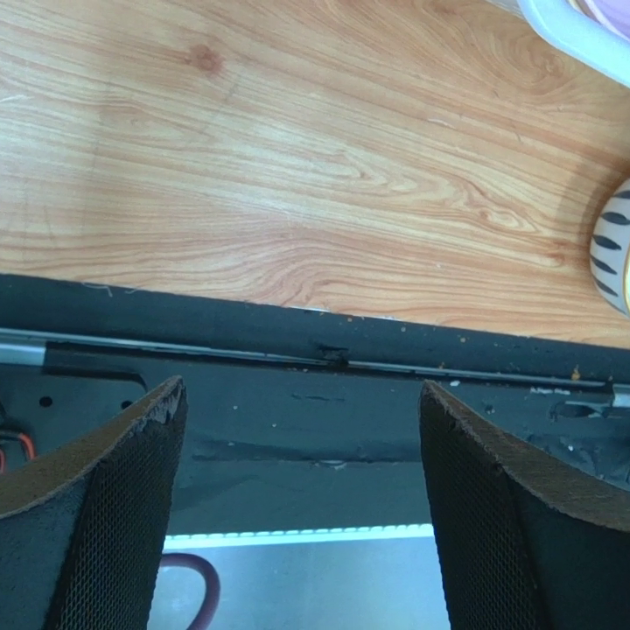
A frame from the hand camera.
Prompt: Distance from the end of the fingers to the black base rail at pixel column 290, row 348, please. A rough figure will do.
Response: Around 20 cm

